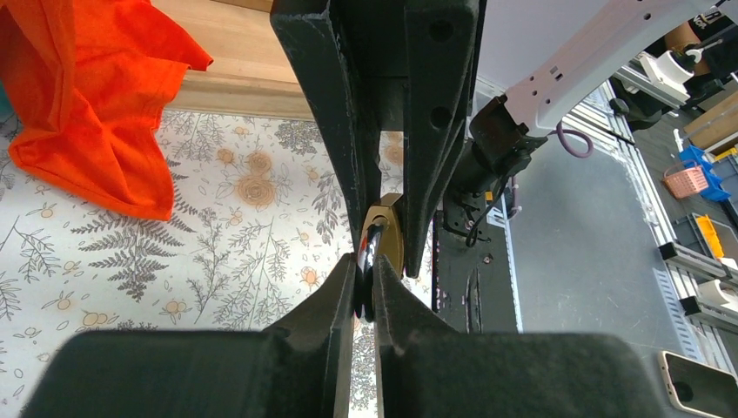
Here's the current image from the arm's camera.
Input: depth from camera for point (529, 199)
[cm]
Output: About 63 cm
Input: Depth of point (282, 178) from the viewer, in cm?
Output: About 46 cm
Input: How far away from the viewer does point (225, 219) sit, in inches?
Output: About 16 in
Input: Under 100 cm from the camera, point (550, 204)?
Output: Yes
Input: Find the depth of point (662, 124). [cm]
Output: About 347 cm
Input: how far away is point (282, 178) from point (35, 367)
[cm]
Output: About 28 cm
